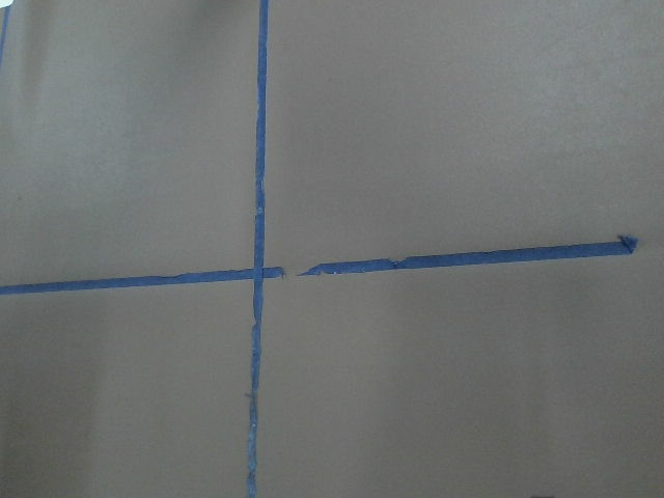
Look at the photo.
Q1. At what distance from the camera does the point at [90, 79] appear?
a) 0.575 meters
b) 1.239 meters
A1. a

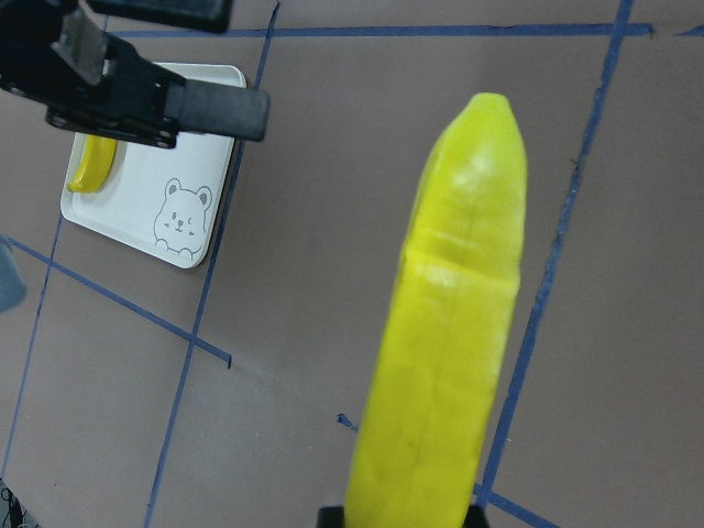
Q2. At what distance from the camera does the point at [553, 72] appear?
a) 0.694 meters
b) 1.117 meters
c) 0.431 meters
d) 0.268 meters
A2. c

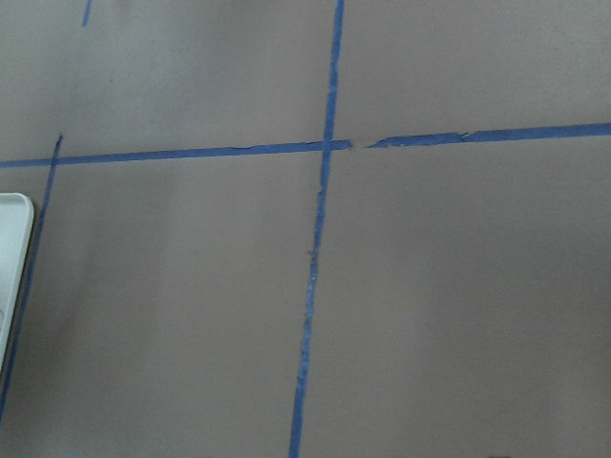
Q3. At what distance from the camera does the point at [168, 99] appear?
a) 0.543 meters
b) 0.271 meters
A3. a

